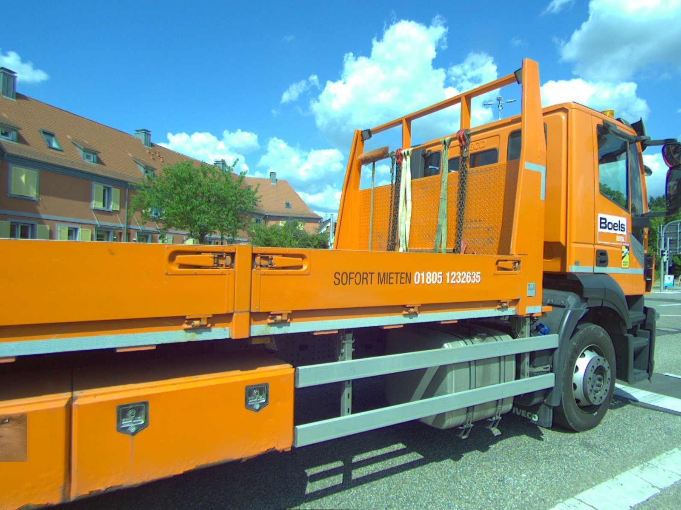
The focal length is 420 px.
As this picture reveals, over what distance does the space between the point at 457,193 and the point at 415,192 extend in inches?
23.0

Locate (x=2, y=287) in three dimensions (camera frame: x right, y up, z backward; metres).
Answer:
(-1.16, -0.11, -1.39)

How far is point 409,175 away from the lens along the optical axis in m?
4.59

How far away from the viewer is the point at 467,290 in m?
2.79

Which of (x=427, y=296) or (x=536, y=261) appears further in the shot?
(x=536, y=261)

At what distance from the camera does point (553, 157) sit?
12.5 ft

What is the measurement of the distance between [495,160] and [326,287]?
2888 mm

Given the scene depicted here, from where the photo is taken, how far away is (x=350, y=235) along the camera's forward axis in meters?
5.30

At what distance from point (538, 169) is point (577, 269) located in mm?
1140

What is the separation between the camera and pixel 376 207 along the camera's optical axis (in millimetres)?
4935

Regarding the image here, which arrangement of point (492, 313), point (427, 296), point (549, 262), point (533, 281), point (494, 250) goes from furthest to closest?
point (533, 281), point (549, 262), point (494, 250), point (492, 313), point (427, 296)

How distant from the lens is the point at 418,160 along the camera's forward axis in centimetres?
514

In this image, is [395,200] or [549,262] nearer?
[549,262]

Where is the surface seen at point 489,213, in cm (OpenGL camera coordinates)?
(127, 34, -364)

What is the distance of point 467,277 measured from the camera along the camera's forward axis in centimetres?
278

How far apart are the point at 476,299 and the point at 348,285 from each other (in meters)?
1.07

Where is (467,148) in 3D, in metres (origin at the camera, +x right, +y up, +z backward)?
(1.21, 0.97, -4.06)

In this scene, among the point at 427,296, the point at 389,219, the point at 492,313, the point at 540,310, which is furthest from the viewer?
the point at 389,219

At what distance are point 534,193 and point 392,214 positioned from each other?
1626mm

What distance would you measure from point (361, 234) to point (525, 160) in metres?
2.32

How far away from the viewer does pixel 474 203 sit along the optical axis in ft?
12.4

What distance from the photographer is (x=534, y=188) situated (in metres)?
3.34

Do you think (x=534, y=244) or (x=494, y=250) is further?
(x=534, y=244)
